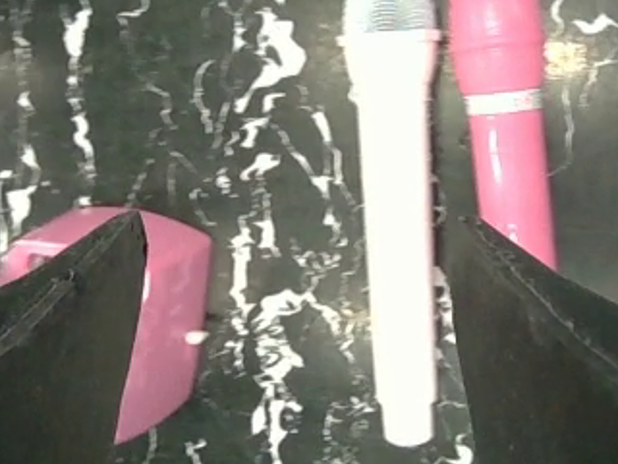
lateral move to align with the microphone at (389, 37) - 41 mm right.
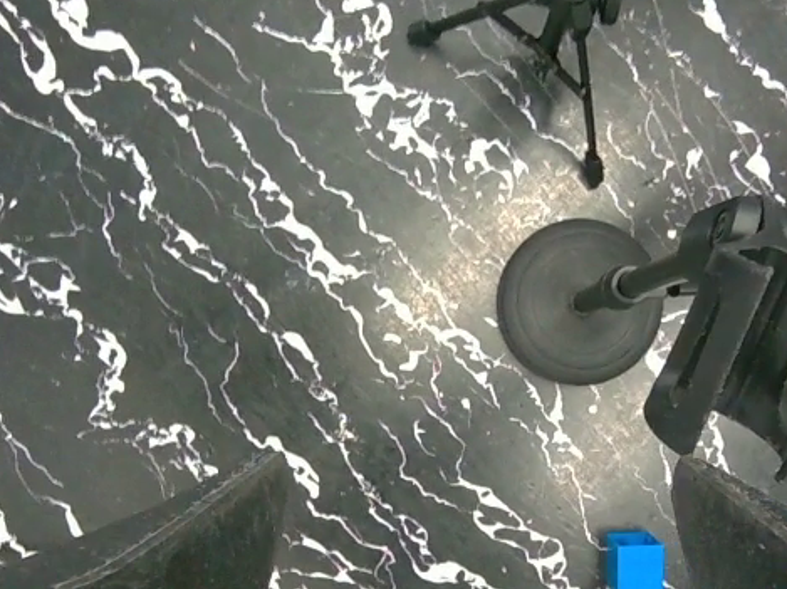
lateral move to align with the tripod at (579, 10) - 52 mm right.
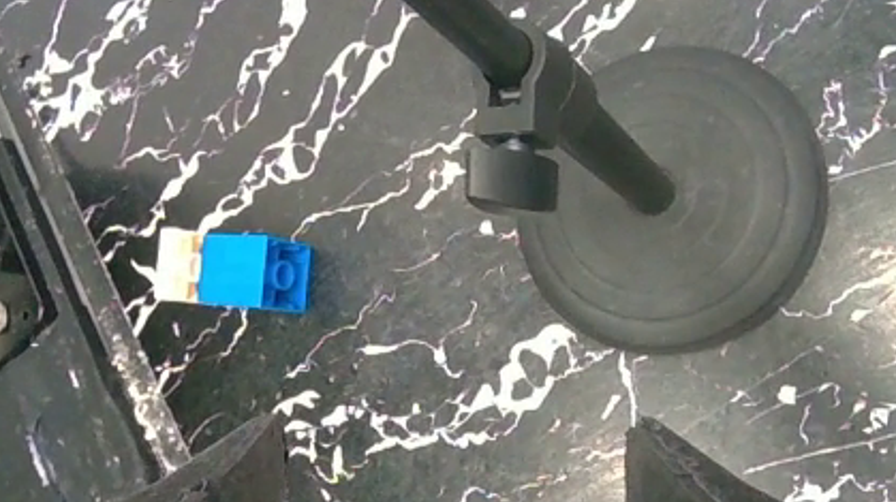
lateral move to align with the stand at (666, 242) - 77 mm right.
